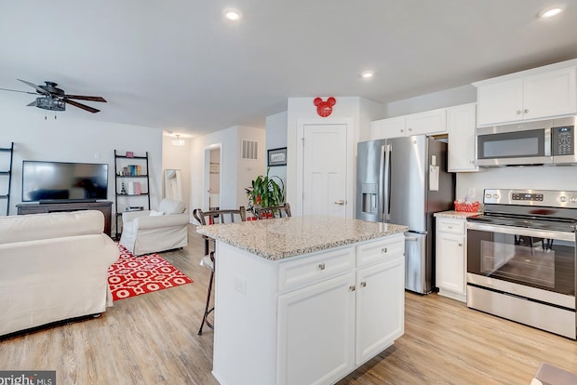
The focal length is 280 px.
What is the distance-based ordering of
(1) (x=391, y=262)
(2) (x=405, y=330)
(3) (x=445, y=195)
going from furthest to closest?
(3) (x=445, y=195) > (2) (x=405, y=330) > (1) (x=391, y=262)

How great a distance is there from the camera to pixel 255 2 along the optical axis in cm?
196

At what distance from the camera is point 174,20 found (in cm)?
220

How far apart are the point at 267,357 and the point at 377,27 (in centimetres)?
245

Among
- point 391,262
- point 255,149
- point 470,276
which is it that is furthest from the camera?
point 255,149

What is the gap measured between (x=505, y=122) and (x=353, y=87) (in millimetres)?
1704

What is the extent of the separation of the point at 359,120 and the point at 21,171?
20.5 ft

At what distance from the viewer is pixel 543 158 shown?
8.53ft

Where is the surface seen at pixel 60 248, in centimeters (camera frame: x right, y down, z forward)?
(-192, 47, 238)

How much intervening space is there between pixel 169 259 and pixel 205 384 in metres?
3.00

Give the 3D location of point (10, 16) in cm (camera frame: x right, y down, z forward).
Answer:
(-214, -136, 218)

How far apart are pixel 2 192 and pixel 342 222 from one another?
6.35m

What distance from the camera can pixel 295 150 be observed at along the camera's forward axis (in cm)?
410

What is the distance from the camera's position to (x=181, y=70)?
3.16 meters

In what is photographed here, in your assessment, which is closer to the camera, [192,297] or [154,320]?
[154,320]

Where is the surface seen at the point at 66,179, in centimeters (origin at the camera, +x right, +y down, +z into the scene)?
(-439, -25, 559)

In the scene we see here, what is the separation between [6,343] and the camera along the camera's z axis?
7.07 ft

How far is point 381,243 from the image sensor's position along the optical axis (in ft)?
6.29

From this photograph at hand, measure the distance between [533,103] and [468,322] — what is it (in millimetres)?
2148

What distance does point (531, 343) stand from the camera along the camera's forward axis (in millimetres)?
2237

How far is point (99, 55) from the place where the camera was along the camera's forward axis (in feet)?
9.27

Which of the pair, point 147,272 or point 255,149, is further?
point 255,149

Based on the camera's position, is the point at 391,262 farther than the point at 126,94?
No
